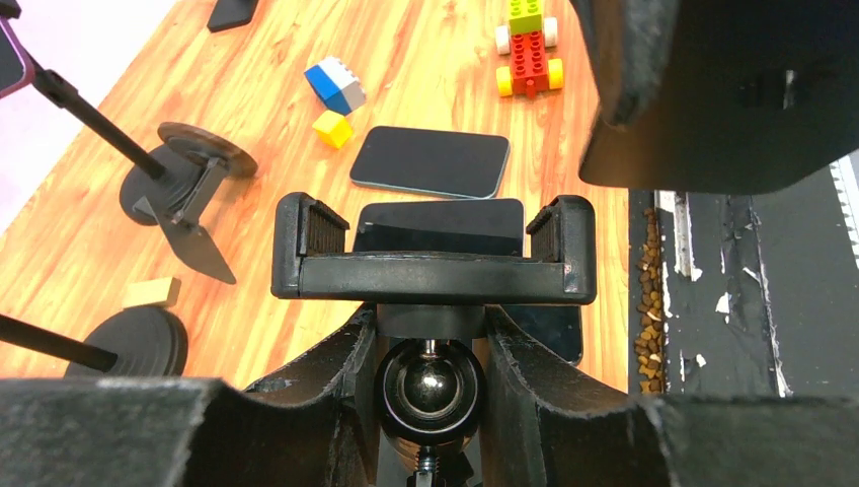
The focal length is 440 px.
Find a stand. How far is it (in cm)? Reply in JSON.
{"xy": [135, 347], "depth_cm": 37.1}
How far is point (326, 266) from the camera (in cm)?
9.4
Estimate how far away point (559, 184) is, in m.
0.374
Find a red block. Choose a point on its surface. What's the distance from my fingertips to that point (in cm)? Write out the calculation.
Where the fingertips would meet: at (433, 299), depth ≈ 14.9 cm
Red block: at (529, 63), depth ≈ 41.4 cm
Ahead = object depth - fingertip depth = 41.4 - 14.9 = 26.5 cm
Right of the fingertips ≈ 8.8 cm
Down from the fingertips ≈ -19.2 cm
Straight-line distance = sqrt(ahead^2 + right^2 + down^2) = sqrt(26.5^2 + 8.8^2 + (-19.2)^2) = 33.9 cm
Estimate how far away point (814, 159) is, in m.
0.107
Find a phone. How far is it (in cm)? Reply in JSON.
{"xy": [440, 162], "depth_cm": 40.9}
